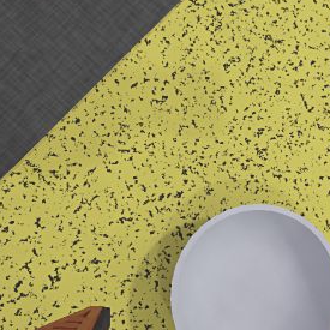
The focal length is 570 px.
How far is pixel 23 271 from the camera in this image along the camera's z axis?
0.298m

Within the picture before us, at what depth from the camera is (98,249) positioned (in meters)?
0.304

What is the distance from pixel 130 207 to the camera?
30.8cm

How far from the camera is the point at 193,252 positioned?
29.0 cm

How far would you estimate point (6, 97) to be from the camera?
1.012 m
